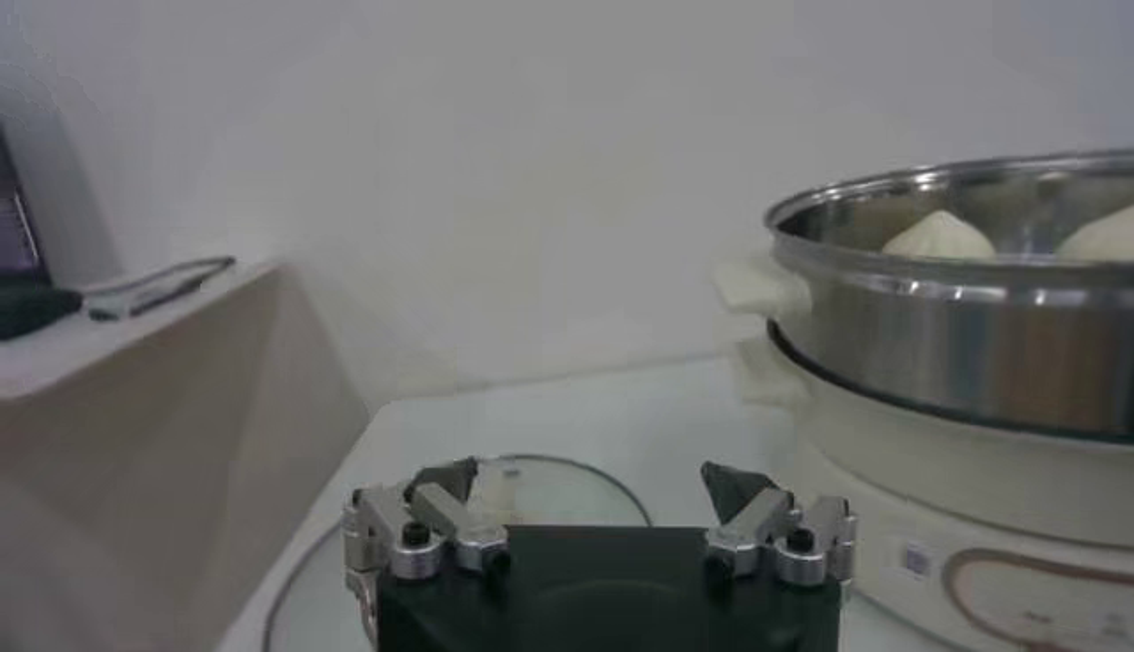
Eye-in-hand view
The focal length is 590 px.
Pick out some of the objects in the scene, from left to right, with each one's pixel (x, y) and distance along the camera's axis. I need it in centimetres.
black cable: [211, 266], 61.5 cm
white steamed bun: [941, 234], 37.8 cm
stainless steel steamer pot: [1030, 339], 22.5 cm

